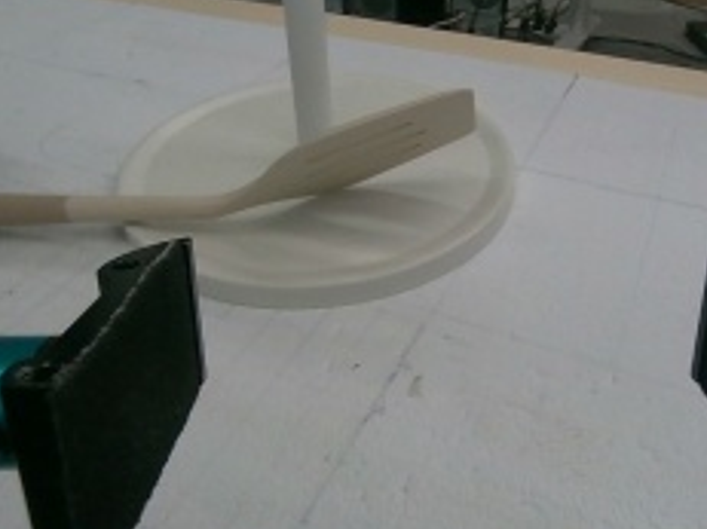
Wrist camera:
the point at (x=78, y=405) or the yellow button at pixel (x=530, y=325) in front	can't see any yellow button
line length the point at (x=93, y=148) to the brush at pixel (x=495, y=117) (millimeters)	not in frame
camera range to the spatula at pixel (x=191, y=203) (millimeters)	317
